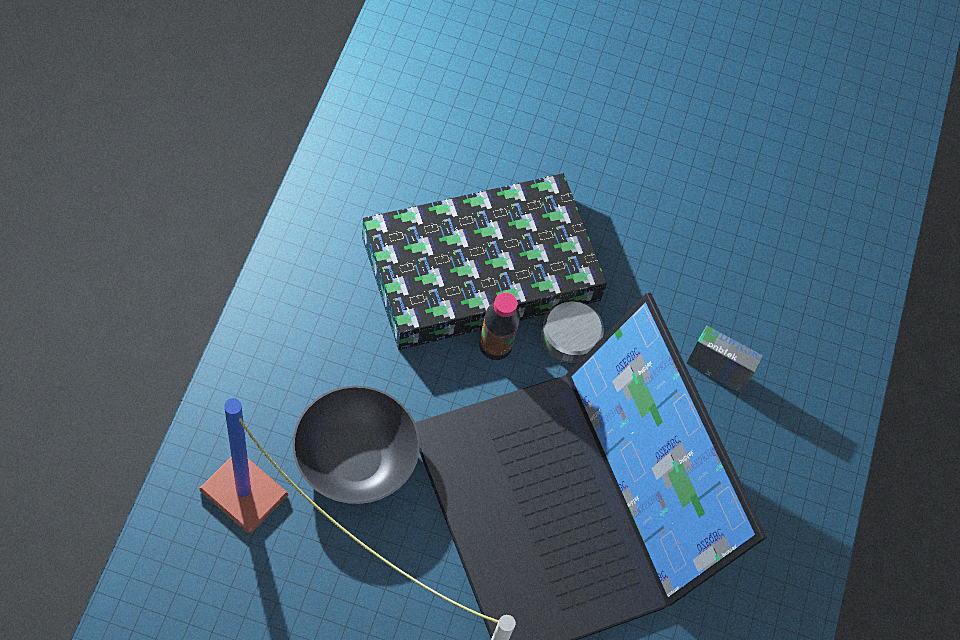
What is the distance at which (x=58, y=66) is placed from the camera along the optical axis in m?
3.179

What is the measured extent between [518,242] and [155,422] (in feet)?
3.444

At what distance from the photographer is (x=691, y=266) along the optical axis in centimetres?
216.6

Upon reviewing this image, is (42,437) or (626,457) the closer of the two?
(626,457)

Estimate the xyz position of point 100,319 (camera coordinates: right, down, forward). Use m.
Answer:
(-0.745, -0.001, 2.924)

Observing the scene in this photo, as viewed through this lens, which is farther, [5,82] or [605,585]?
[5,82]

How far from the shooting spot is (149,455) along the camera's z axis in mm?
2807

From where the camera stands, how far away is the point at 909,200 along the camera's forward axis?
7.400 feet

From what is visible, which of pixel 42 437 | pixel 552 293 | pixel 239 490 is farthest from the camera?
pixel 42 437

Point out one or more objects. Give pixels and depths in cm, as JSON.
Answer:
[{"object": "bottle", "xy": [499, 327], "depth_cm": 198.4}]

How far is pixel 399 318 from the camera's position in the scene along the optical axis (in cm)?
202.0

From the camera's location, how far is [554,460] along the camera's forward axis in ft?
6.544

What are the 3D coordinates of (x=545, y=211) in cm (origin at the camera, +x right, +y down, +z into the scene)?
(9.3, -15.4, 211.9)

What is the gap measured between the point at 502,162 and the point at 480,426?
0.432m

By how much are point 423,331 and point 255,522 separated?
0.343 metres

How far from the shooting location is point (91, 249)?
2.991 metres

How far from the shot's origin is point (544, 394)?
6.687 ft

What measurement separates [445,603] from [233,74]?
65.23 inches
